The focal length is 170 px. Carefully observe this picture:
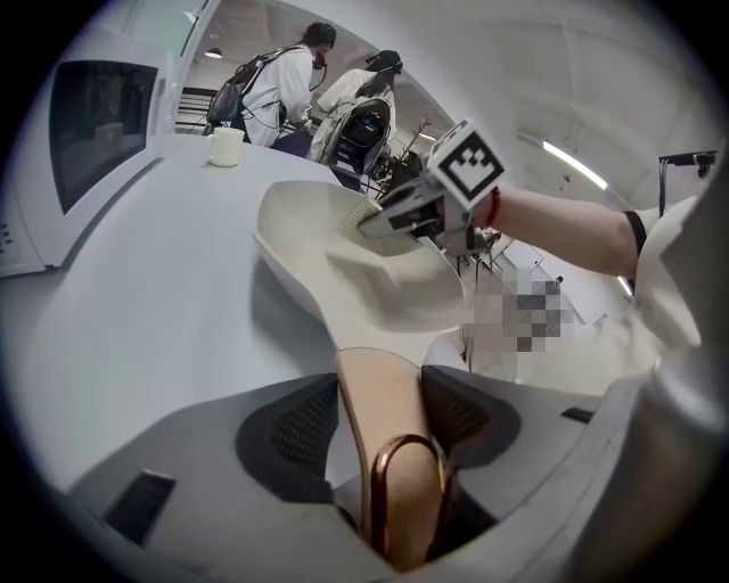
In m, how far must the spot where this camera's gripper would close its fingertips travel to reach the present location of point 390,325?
0.093

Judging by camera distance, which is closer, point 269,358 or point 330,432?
point 330,432

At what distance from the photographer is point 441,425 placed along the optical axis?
68mm

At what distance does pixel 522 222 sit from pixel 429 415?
0.258 meters

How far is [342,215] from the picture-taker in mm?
309

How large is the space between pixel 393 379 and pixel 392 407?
0.014m

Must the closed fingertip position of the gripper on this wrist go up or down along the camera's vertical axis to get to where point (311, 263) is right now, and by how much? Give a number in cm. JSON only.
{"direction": "up", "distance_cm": 8.4}

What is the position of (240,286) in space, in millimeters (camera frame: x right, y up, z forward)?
(-157, 1, 171)

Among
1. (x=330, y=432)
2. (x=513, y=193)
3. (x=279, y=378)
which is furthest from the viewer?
(x=513, y=193)

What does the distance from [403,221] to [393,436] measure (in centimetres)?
20.5

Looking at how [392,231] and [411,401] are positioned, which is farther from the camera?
[392,231]

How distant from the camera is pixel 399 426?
0.216ft

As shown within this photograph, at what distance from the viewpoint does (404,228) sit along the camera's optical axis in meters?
0.209

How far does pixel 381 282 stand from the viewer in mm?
255

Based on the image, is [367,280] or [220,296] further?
[367,280]

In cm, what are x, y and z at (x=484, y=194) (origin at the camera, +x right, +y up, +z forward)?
(11.2, 9.6, 14.7)

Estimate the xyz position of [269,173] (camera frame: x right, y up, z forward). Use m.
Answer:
(-0.301, 0.323, 0.390)

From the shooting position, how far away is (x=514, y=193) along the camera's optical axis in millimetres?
178

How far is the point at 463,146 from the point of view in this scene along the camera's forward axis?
0.393 feet

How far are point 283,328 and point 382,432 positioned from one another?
15.0 centimetres

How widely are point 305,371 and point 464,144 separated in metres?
0.262

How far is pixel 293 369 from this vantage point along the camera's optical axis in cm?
14.7

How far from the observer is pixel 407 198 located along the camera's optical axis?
0.636 feet

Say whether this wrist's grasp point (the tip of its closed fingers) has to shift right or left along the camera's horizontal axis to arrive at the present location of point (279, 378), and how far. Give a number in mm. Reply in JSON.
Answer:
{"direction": "left", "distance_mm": 96}

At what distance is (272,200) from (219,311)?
5.14 inches

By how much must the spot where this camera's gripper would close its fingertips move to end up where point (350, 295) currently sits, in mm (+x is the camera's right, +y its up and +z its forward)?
(-40, 43, 104)

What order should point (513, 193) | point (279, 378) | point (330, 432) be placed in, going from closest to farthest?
1. point (330, 432)
2. point (279, 378)
3. point (513, 193)
